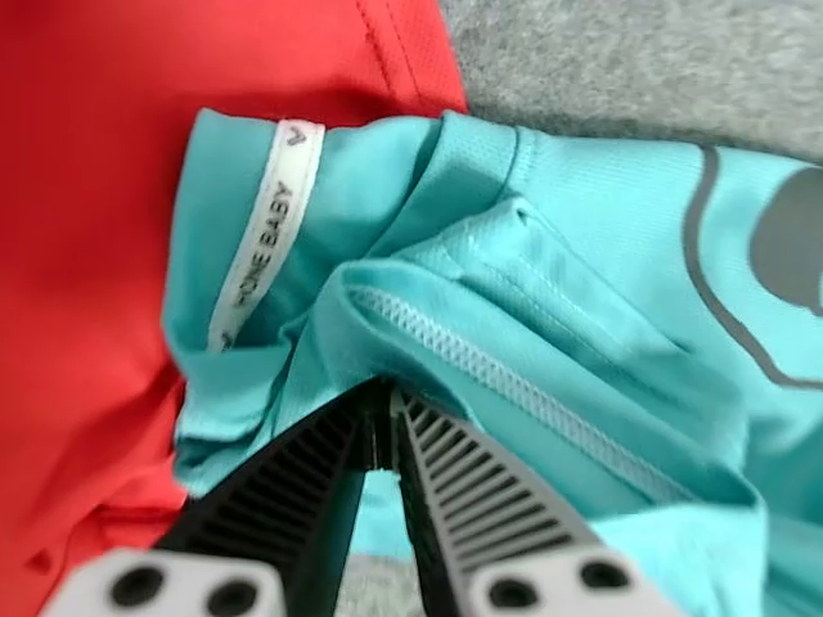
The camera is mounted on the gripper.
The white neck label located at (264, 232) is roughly 11 mm across.
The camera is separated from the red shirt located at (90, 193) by 134 mm.
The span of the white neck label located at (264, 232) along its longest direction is 56 mm.
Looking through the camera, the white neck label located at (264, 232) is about 135 mm away.
